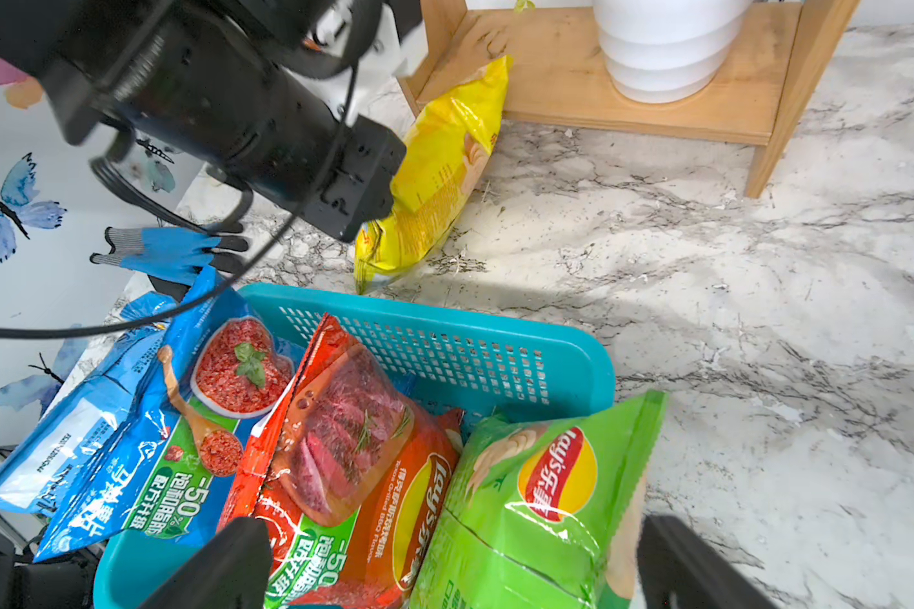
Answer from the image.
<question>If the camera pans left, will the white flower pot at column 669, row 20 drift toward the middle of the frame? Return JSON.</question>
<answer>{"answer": "no"}</answer>
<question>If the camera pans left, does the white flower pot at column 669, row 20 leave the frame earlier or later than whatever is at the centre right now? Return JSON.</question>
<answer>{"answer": "earlier"}</answer>
